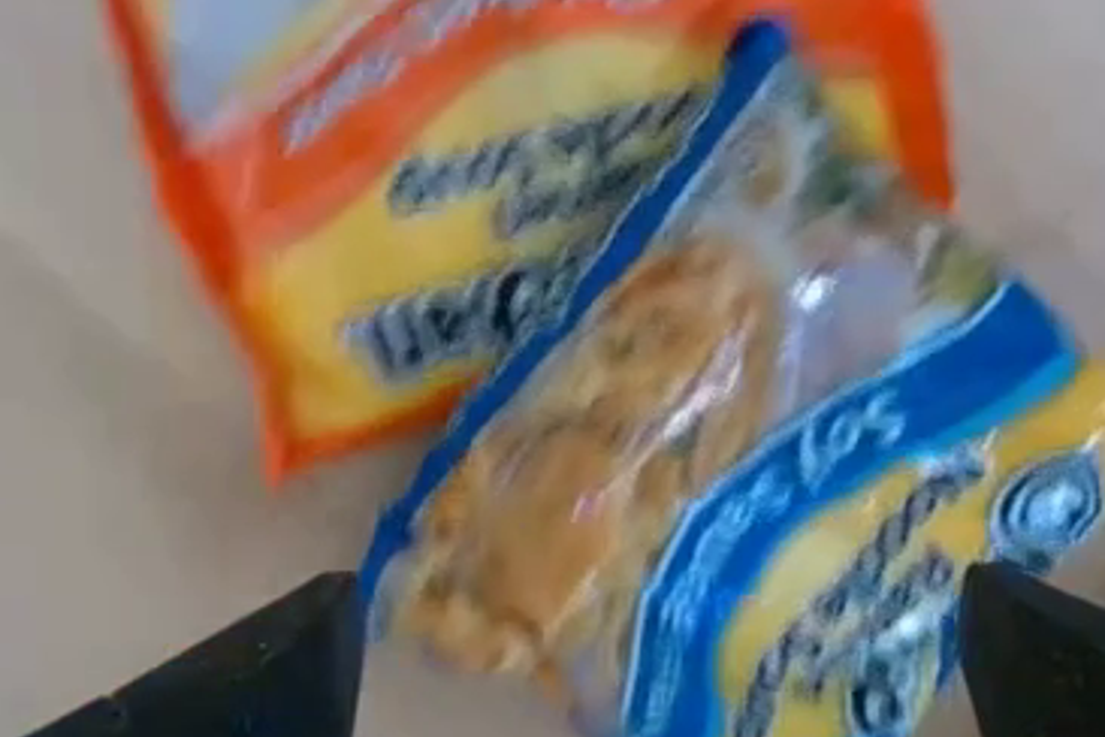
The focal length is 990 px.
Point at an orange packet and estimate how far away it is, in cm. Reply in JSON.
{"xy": [424, 86], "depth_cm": 15.8}
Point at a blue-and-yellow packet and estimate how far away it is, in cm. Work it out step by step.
Location: (798, 421)
Endpoints: (579, 720), (965, 236)
Apparent size = √((965 - 579)² + (720 - 236)²) = 619 px
Physical size ≈ 10.4 cm
Depth = focal length × physical size / apparent size = 990 × 10.4 / 619 = 16.6 cm
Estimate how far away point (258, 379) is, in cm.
18.4
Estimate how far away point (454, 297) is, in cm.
16.5
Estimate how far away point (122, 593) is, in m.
0.18
